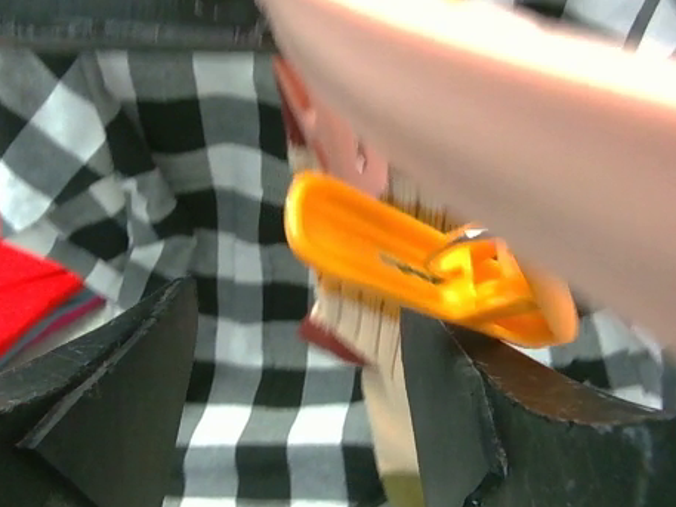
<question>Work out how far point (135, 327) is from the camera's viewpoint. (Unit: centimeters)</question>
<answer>10.7 centimeters</answer>
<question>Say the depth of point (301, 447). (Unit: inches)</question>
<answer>16.3 inches</answer>
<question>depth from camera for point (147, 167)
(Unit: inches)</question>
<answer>14.2 inches</answer>
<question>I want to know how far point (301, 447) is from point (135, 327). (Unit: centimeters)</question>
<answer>33.1 centimeters</answer>
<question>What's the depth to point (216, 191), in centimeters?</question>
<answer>42.8 centimeters</answer>
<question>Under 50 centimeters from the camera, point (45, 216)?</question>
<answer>yes</answer>
